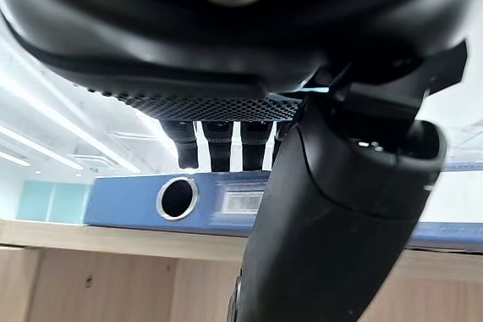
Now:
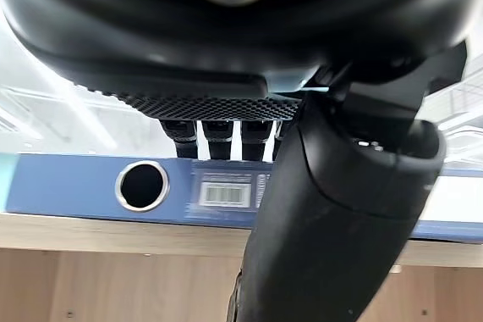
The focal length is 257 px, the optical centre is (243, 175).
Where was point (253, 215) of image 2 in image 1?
hidden
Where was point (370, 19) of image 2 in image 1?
on the gripper
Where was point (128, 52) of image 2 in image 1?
on the gripper
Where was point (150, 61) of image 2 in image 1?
on the gripper
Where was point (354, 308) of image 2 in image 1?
on the gripper
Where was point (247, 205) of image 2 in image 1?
hidden
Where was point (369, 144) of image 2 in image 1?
on the gripper
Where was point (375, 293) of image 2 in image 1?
on the gripper
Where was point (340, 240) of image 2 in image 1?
on the gripper
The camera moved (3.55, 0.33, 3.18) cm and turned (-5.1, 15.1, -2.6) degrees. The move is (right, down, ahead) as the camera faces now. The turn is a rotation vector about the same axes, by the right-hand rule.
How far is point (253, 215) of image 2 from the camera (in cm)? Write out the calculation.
Match in image 1: hidden, so can't triangulate
Depth: about 13.9 cm
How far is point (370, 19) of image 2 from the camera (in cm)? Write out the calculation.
Match in image 1: it moves with the camera, so can't triangulate
Depth: about 4.5 cm
